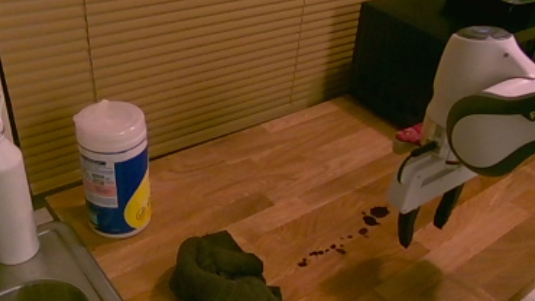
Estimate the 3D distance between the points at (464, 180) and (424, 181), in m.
0.108
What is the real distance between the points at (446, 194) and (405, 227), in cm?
9.7
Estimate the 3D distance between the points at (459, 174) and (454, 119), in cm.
21.0
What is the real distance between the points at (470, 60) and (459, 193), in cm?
26.4
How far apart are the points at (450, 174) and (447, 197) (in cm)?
8.9
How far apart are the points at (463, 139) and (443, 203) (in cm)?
29.3
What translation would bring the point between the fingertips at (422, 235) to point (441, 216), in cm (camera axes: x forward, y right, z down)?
1.0, 3.3, -2.9
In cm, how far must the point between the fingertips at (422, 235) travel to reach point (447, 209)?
5.7
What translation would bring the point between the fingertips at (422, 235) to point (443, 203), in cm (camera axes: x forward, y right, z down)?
-0.1, 3.2, -5.1
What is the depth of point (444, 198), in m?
0.924
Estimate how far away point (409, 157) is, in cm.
77.9
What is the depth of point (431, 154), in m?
0.807
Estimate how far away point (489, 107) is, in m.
0.637
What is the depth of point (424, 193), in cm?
82.0
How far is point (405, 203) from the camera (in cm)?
80.1
